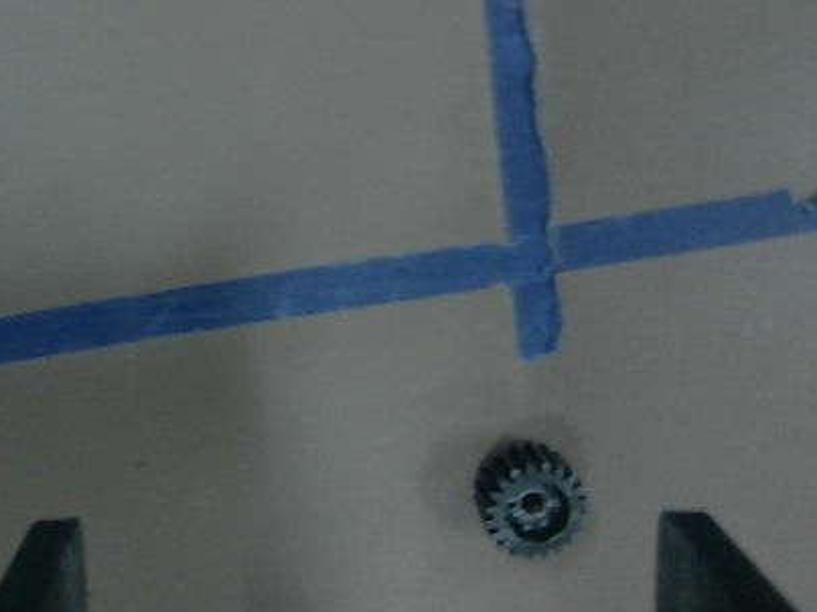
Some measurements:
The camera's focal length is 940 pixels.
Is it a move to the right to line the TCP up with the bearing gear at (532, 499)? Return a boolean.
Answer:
True
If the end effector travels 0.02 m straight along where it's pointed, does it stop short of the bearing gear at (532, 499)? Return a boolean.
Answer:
True
